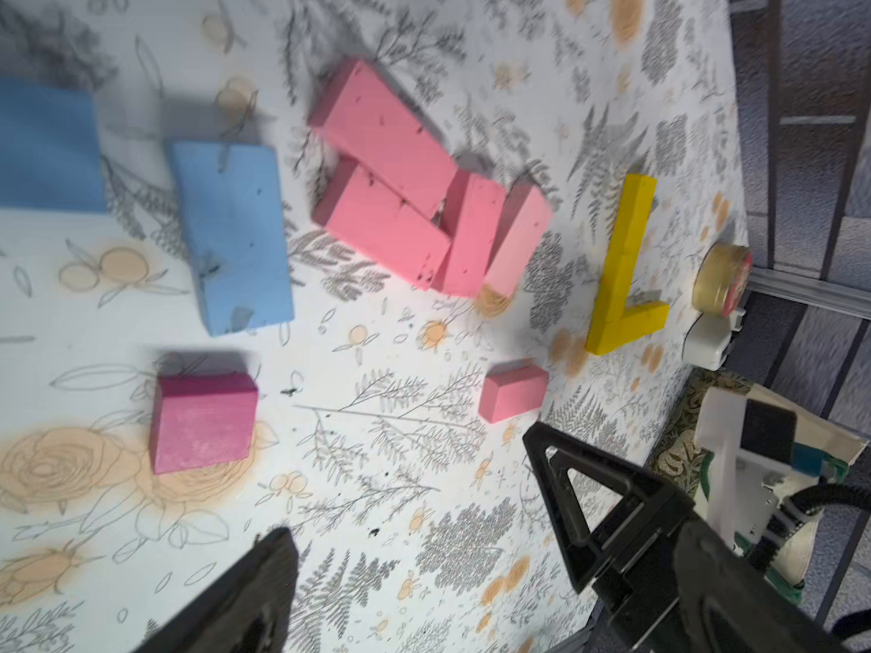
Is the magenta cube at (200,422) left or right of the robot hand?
left
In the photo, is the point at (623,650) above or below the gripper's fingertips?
below
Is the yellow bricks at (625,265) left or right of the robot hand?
right
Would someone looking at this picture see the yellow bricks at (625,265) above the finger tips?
yes
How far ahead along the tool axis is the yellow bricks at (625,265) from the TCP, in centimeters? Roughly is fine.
26 centimeters
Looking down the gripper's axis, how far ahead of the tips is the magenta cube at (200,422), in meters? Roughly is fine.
0.05 meters
